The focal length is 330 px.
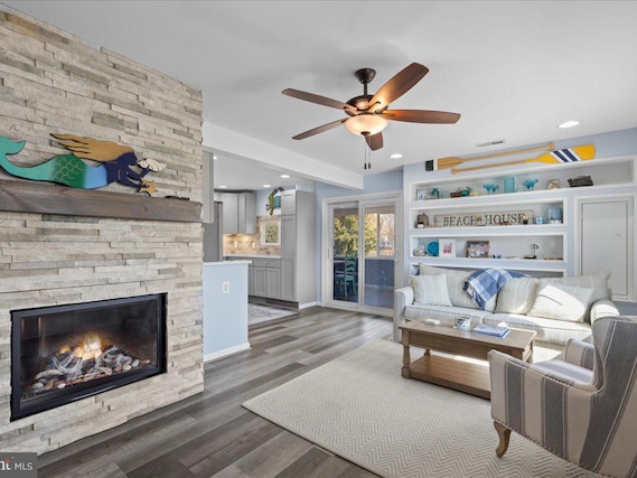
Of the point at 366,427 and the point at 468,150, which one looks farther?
the point at 468,150

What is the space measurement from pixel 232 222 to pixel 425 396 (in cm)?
591

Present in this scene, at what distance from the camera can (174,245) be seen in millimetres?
2625

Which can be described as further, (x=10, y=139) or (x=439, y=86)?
(x=439, y=86)

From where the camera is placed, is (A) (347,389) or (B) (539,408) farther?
(A) (347,389)

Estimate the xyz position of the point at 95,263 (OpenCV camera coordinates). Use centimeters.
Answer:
(-146, 16, 219)

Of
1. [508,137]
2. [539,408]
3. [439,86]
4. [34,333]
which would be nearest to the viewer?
[539,408]

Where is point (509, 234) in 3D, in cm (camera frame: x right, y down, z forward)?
(250, -6, 437)

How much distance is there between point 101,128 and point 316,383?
259 cm

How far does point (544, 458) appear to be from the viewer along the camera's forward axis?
1938mm

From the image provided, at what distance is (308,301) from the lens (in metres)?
6.50

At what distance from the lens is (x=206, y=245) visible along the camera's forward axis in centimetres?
591

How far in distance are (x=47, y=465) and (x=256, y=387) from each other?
4.63 ft

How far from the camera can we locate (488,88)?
2.73 m

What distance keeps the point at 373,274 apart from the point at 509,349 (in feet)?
11.5

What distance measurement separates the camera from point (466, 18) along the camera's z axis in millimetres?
1896

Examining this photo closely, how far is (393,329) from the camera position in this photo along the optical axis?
448 cm

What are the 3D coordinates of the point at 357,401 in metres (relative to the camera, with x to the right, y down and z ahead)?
(0.31, 1.29, 2.65)

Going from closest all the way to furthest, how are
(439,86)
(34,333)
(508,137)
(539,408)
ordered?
(539,408) < (34,333) < (439,86) < (508,137)

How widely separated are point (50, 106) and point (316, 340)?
3458mm

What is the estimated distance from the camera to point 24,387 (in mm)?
1949

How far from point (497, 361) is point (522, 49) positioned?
1.98 metres

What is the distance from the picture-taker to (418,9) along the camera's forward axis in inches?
71.9
